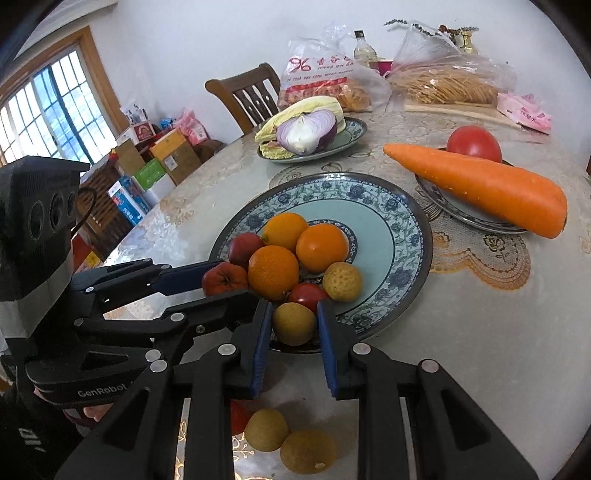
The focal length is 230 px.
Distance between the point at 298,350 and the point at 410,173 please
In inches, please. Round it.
9 inches

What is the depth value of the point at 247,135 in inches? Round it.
20 inches

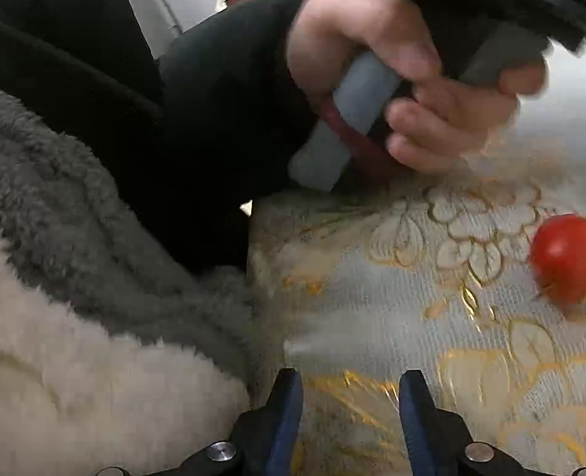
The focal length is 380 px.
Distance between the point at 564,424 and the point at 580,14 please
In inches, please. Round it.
5 inches

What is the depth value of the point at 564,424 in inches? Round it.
3 inches

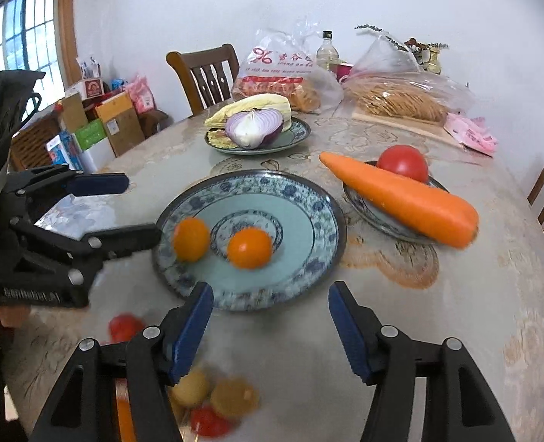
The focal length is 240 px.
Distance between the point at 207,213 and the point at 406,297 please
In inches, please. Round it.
8 inches

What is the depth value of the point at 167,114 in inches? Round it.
60 inches

